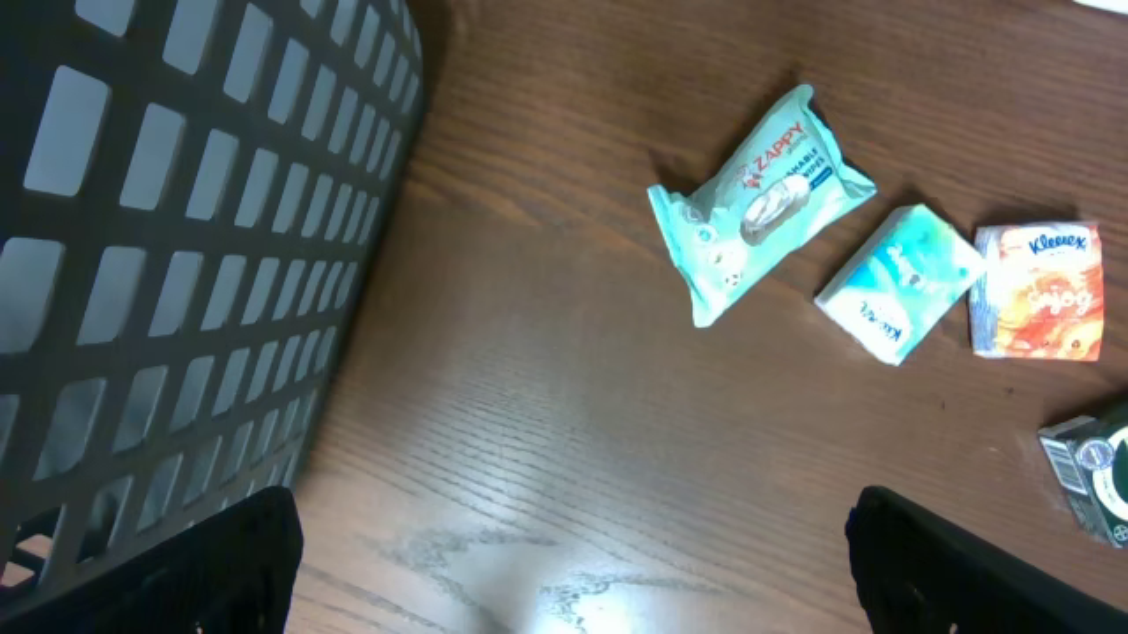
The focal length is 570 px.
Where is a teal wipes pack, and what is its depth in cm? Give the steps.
Position in the image: (785, 187)
Endpoints: (674, 260), (838, 147)
Size in pixels = √((838 − 674)² + (260 − 147)²) = 199 px
Physical size ≈ 10.3 cm
Distance = focal length × physical size ÷ size in pixels = 570 × 10.3 ÷ 199 = 29.5 cm
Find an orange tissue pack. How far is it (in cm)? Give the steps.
Position in the image: (1040, 287)
Endpoints: (1036, 224), (1036, 358)
Size in pixels = 358 − 224 = 134 px
Physical size ≈ 7.0 cm
Distance = focal length × physical size ÷ size in pixels = 570 × 7.0 ÷ 134 = 29.8 cm
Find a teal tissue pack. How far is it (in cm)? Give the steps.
Position in the image: (899, 284)
Endpoints: (853, 335), (951, 227)
Size in pixels = √((951 − 853)² + (335 − 227)²) = 146 px
Physical size ≈ 7.6 cm
Distance = focal length × physical size ÷ size in pixels = 570 × 7.6 ÷ 146 = 29.7 cm
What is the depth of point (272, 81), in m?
0.180
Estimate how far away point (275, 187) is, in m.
0.206
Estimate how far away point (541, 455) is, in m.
0.350
